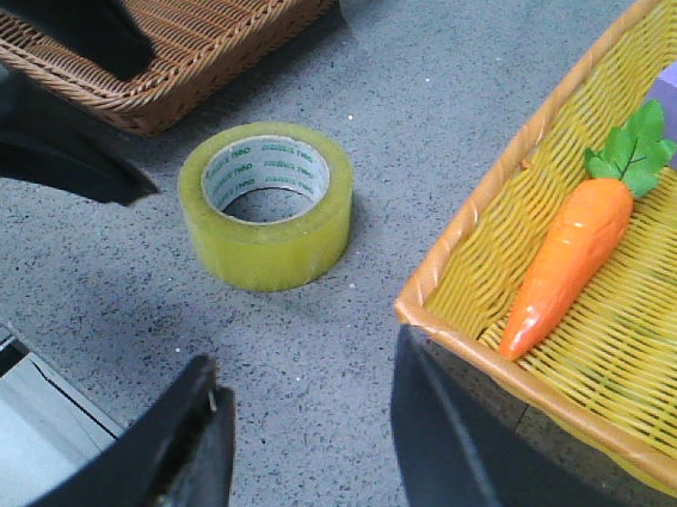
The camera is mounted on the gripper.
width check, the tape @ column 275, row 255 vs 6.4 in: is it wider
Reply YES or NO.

NO.

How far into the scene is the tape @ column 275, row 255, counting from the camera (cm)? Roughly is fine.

35 cm.

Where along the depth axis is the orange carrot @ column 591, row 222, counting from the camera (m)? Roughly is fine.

0.34 m.

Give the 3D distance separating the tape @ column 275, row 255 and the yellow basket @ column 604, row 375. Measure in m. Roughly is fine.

0.19 m.

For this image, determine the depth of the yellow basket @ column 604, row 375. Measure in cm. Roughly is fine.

32 cm.

